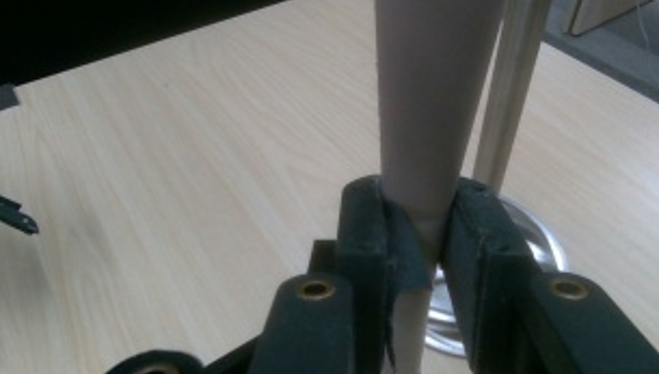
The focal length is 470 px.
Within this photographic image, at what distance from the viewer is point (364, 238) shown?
78 mm

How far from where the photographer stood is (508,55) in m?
0.226

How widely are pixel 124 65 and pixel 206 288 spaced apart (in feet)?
1.049

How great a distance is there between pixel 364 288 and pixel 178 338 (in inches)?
10.97

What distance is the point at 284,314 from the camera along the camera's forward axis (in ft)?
0.213

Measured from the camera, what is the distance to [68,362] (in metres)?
0.315

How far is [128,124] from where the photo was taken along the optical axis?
472mm

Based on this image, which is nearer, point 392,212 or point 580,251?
point 392,212

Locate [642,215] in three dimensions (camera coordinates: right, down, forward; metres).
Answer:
(0.252, 0.023, 0.357)

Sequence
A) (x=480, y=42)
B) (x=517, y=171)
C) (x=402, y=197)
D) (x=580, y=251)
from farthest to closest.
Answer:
1. (x=517, y=171)
2. (x=580, y=251)
3. (x=402, y=197)
4. (x=480, y=42)

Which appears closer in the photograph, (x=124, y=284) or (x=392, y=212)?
(x=392, y=212)

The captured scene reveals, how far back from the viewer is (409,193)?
0.087 m

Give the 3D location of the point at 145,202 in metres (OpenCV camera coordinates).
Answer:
(-0.151, 0.012, 0.403)

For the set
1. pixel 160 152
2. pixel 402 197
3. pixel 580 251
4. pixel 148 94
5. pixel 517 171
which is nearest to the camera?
pixel 402 197

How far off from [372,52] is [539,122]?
20.2 centimetres

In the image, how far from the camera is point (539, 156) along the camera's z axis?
16.06 inches

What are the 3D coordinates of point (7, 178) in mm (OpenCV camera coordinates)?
(-280, -8, 433)

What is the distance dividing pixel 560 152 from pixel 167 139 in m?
0.364

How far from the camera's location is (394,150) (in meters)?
0.081

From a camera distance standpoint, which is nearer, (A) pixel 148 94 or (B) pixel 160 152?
(B) pixel 160 152

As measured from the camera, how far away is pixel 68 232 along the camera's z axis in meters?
0.387

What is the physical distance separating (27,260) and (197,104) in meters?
0.203

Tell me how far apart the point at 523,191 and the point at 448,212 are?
0.322 m
